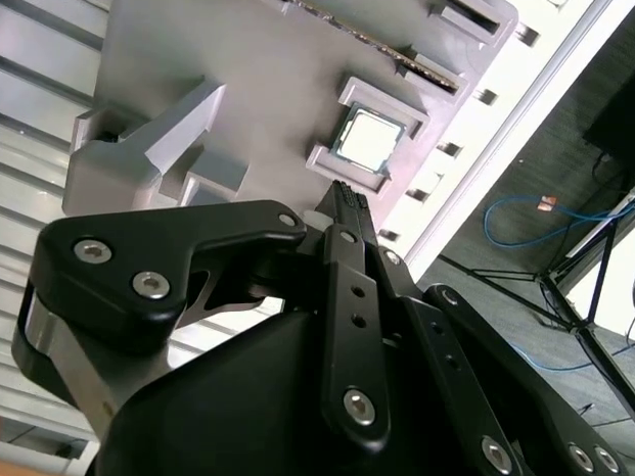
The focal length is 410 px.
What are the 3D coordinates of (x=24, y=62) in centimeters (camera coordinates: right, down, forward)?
(-19.2, -11.5, 25.8)

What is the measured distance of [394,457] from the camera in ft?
0.22

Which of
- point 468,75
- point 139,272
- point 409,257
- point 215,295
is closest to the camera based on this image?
point 139,272

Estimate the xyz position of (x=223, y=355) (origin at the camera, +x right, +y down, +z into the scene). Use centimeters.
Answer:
(-1.7, 2.1, 7.2)

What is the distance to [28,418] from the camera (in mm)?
464

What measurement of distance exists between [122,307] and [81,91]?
0.854 feet

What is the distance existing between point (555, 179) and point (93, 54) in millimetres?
1277

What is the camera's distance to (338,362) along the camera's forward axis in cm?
7.2

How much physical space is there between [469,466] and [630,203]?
1139mm

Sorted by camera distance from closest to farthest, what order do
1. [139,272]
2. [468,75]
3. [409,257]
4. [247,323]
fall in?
[139,272], [468,75], [409,257], [247,323]

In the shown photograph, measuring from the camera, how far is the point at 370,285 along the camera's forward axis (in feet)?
0.33

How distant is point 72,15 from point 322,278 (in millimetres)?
254

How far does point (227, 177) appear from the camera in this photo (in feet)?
0.86

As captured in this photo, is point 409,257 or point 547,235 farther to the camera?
point 547,235

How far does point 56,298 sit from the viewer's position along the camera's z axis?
72mm

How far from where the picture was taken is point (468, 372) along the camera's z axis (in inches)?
3.40

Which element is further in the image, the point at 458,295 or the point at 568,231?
the point at 568,231

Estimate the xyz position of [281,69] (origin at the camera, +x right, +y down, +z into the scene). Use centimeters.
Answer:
(-2.2, -10.5, 25.0)

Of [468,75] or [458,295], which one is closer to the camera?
[458,295]

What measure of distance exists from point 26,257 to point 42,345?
12.86 inches

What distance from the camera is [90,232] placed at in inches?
3.10

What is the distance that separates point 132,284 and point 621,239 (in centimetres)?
139.9

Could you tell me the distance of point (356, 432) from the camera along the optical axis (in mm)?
61
